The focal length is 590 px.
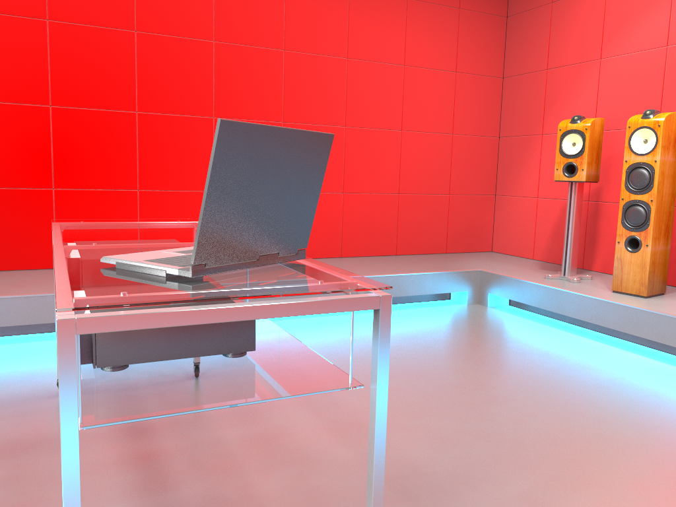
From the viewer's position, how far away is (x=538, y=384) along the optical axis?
2576mm

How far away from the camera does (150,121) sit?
3811 mm

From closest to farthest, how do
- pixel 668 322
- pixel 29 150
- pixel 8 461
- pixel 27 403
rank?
pixel 8 461, pixel 27 403, pixel 668 322, pixel 29 150

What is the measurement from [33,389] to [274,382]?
1643mm

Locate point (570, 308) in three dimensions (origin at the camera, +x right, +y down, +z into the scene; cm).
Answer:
(137, 32, 344)

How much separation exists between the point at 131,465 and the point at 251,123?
4.03 ft

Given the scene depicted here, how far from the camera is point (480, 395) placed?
2421mm

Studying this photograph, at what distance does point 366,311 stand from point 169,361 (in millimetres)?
2657

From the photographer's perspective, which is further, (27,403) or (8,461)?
(27,403)

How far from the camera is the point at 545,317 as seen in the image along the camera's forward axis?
3852 millimetres

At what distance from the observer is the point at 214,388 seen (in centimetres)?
111

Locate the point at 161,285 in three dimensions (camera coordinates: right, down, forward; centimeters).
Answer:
(-30, 6, 101)

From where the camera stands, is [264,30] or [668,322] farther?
[264,30]

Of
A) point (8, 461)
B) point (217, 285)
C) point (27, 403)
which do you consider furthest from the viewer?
point (27, 403)

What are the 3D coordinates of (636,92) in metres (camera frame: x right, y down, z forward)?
(1.98, -1.07, 3.89)

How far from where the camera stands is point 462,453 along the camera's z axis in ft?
6.27

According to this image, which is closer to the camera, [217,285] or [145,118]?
[217,285]

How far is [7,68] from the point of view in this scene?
135 inches

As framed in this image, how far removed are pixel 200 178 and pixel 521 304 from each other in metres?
2.38

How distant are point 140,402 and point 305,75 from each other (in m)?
3.56

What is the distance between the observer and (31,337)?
3054mm

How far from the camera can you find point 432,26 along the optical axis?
4644 mm

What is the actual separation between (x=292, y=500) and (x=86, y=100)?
297cm
